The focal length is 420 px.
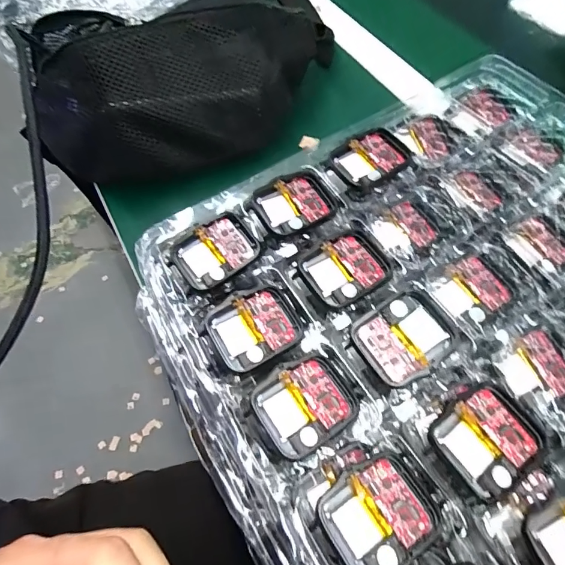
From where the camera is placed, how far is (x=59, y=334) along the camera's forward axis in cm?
112.5

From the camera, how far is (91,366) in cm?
109.3

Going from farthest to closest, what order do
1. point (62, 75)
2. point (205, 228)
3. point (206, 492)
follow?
point (206, 492) → point (62, 75) → point (205, 228)

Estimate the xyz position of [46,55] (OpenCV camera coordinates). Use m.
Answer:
(-0.181, -0.175, 0.325)

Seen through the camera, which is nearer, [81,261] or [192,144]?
[192,144]

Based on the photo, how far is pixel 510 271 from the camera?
22.7cm

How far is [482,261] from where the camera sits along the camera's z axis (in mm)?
230

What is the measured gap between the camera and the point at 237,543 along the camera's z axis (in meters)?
0.50

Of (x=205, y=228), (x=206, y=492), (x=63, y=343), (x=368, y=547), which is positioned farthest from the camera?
(x=63, y=343)

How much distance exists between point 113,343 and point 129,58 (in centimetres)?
90.2

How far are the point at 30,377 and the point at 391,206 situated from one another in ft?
3.71

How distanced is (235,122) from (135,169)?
0.09 meters

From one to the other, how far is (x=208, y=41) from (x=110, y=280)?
3.084 feet

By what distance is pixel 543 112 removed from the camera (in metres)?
0.28

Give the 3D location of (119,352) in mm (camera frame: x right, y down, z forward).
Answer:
(-412, 175, 1091)

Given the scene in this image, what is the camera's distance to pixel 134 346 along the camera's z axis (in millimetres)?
1084

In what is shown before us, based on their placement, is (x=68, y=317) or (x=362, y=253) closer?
(x=362, y=253)

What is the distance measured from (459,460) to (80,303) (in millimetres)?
1155

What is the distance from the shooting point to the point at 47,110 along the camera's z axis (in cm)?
36.0

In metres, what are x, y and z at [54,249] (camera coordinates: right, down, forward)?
(-0.637, -0.093, 1.197)

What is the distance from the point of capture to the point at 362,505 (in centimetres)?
17.5

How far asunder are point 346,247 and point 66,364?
1074mm

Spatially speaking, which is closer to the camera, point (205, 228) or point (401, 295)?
point (401, 295)
